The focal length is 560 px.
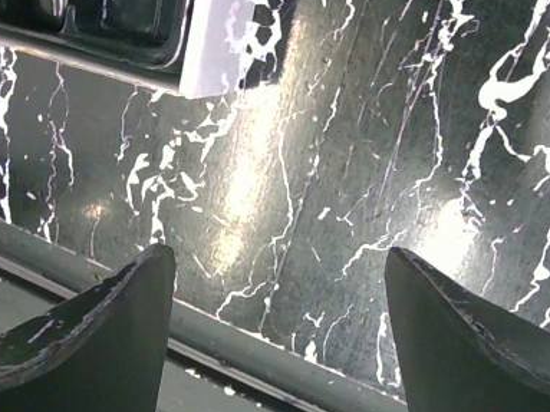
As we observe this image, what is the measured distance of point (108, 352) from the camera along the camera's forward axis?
9.6 cm

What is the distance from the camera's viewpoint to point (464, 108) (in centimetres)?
27.1

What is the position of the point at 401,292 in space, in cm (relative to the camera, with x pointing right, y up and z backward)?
(2.9, -2.0, -13.0)

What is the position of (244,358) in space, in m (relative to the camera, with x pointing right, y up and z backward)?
(-0.019, -0.095, -0.356)

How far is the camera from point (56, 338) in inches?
3.44

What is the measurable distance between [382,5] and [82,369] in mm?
238

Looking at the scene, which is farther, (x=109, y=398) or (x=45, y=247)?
(x=45, y=247)

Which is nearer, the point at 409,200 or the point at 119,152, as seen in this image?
the point at 409,200

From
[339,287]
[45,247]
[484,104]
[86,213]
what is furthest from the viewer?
[45,247]

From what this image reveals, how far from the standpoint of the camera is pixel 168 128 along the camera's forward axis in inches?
12.94

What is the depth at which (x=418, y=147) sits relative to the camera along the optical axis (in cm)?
28.4

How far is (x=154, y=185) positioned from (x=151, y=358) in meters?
0.23

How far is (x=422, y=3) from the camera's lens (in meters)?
0.27

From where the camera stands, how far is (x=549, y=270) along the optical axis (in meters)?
0.28

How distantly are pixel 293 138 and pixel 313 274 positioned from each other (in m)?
0.08

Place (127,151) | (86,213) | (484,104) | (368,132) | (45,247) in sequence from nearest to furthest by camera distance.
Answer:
(484,104)
(368,132)
(127,151)
(86,213)
(45,247)

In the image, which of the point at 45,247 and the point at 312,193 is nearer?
the point at 312,193

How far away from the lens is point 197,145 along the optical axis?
0.33m

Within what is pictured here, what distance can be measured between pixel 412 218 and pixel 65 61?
7.59 inches

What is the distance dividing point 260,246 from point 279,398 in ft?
0.33

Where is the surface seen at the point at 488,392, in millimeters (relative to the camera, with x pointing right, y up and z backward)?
(29, -25, -75)

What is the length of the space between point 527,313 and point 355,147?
12.3cm

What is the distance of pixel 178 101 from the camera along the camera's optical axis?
1.057 ft
